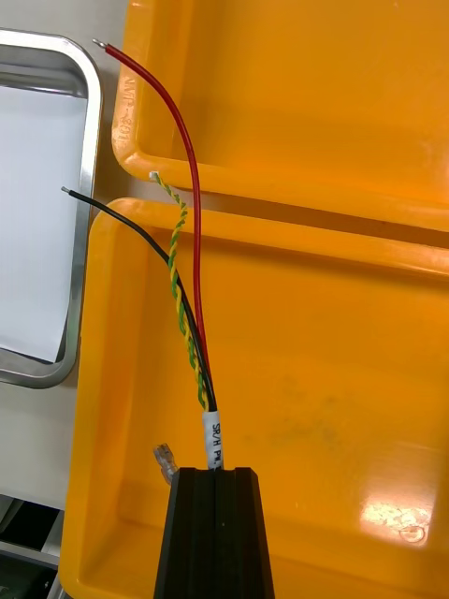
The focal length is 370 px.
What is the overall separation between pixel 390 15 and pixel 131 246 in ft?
0.768

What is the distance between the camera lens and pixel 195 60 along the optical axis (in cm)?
26.4

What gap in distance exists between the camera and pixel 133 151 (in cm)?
21.9

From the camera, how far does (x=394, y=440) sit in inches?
11.62

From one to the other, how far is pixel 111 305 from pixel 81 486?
0.135m

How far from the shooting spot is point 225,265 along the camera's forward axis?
28.8 cm

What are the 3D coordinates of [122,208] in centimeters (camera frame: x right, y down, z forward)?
(-5.7, -5.5, 22.3)

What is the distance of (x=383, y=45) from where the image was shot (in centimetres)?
24.9

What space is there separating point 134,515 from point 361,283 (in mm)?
287

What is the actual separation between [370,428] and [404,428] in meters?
0.026

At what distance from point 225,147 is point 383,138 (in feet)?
0.369

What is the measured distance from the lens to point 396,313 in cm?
27.8

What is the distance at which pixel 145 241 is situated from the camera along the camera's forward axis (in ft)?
0.923

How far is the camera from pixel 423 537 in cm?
30.7

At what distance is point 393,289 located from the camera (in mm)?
276

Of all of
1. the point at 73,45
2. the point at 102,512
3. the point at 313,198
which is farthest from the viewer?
the point at 102,512

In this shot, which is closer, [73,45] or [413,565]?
[73,45]

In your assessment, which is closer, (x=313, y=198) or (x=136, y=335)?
(x=313, y=198)

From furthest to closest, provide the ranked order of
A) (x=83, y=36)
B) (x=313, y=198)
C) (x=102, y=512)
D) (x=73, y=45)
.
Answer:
(x=102, y=512) → (x=83, y=36) → (x=73, y=45) → (x=313, y=198)

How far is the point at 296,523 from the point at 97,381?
0.217m

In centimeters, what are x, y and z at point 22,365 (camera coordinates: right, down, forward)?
(-16.0, 5.5, 30.3)

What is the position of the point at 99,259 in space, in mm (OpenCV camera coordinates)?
(-73, -25, 230)
